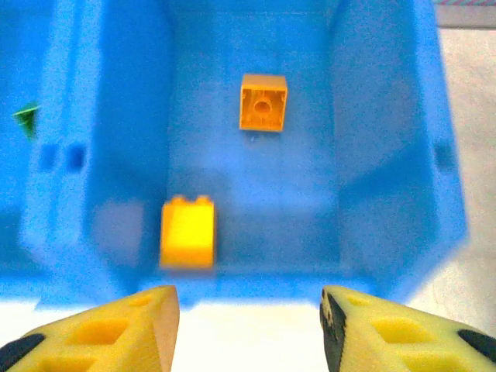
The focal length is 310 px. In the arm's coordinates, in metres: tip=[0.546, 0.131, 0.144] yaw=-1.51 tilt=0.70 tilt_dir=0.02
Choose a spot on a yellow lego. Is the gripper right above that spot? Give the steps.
Yellow lego: at (264, 92)
Going straight down, the gripper lands at: (245, 285)
Offset right in the image ≈ 0.015 m
Offset up in the image ≈ 0.126 m
Image right, in the arm's axes = (cos(yaw), sin(yaw)) = (cos(-1.51), sin(-1.51)) = (0.061, -0.998)
Image up, in the arm's axes = (-sin(yaw), cos(yaw)) = (0.998, 0.061)
Move = offset right × image right + offset up × image up = 0.015 × (0.061, -0.998) + 0.126 × (0.998, 0.061) = (0.127, -0.007) m
Goal = tip + move = (0.546, 0.131) + (0.127, -0.007) = (0.673, 0.124) m
Length of the move = √(0.127² + (-0.007)²) = 0.127 m
Lined up (within 0.02 m)? 0.127 ≥ 0.02, so no
